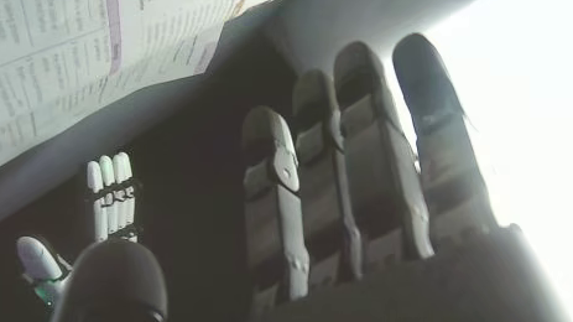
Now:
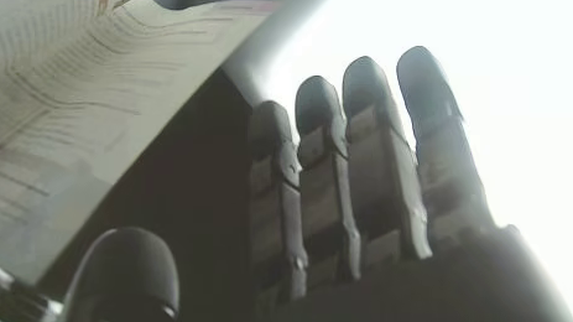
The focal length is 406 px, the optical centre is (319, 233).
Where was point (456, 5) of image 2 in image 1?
[567, 51]
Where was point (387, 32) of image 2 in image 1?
[488, 67]
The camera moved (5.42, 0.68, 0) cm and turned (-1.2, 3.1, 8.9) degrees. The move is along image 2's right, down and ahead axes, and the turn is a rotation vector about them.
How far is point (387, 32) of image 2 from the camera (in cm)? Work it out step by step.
In image 1: (488, 67)
Lens distortion: small
Without the rotation = (488, 67) rotated by (1.2, -3.1, -8.9) degrees = (436, 38)
Disparity in x = 436 - 387 = 49 px
Pixels from centre = 436 - 319 = 117 px
Depth = (focal length × move right - pixels from centre × move ahead) / disparity = (406 × 5.42 - 117 × 0) / 49 = (2200.52 - 0) / 49 = 2200.52 / 49 = 44.9 cm
